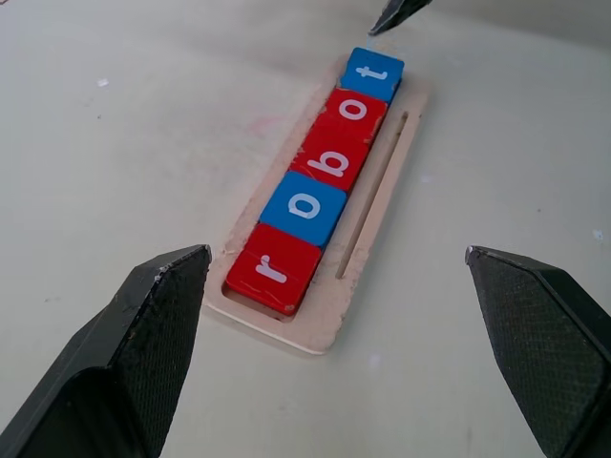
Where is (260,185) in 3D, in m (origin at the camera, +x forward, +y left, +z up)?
(0.185, 0.022, 0.022)

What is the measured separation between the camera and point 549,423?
2.74 inches

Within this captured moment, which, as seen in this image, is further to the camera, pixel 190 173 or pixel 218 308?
pixel 190 173

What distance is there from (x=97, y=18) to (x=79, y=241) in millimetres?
163

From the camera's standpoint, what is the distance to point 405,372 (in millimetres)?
151

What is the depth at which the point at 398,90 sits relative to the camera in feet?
0.722

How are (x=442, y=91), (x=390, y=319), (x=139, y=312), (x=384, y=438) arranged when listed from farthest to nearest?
(x=442, y=91) > (x=390, y=319) > (x=384, y=438) > (x=139, y=312)

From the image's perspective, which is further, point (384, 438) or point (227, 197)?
point (227, 197)

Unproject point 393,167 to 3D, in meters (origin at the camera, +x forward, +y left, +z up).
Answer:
(0.193, -0.045, 0.032)

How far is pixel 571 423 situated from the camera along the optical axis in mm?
64

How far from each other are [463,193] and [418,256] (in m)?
0.046

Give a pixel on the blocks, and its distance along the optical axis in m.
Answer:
(325,186), 0.179 m

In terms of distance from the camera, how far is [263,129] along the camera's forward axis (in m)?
0.208

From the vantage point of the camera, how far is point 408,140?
0.663 feet

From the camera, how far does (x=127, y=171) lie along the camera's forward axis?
19.1 centimetres

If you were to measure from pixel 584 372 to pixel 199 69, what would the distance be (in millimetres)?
232

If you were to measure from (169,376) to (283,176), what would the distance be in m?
0.123

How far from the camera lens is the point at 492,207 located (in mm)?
190
